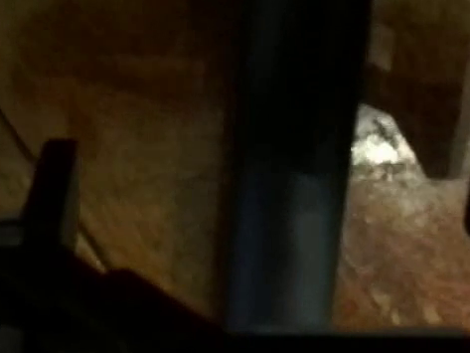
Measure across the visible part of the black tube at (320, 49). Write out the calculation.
Actual size: about 2.4 cm
Edges: (244, 41), (365, 54)
Size in pixels = sqrt((365 - 244)^2 + (54 - 41)^2) = 122 px
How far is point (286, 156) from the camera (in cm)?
15.4
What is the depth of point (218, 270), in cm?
18.3
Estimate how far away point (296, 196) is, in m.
0.157
